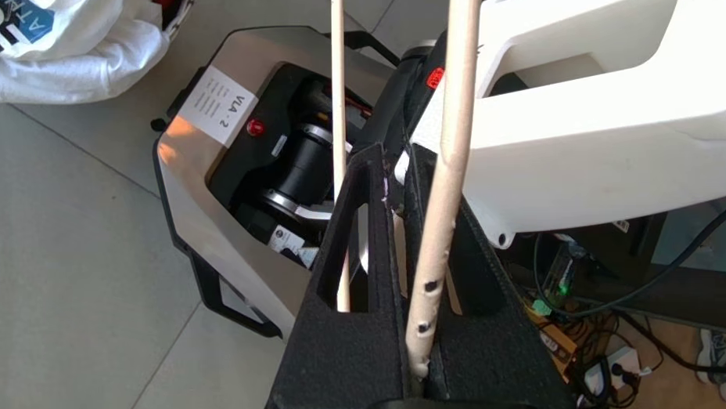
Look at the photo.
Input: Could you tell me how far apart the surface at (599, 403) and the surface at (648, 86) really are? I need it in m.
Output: 1.464 m
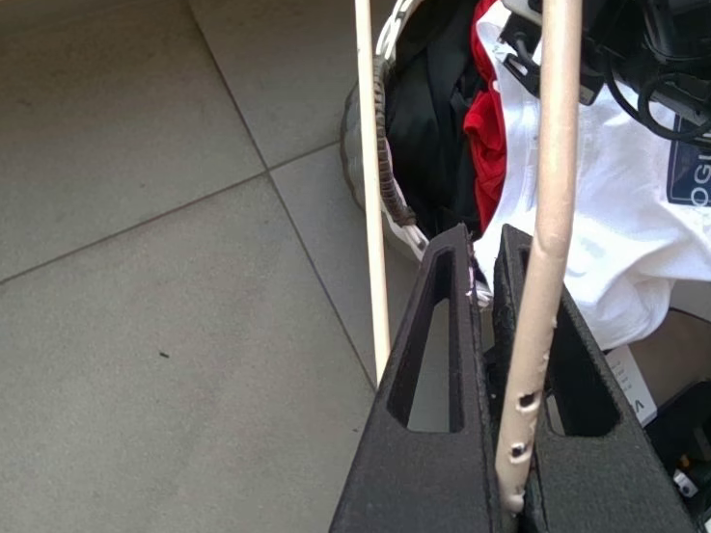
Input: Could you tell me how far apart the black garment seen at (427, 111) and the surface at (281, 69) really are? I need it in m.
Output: 0.328 m
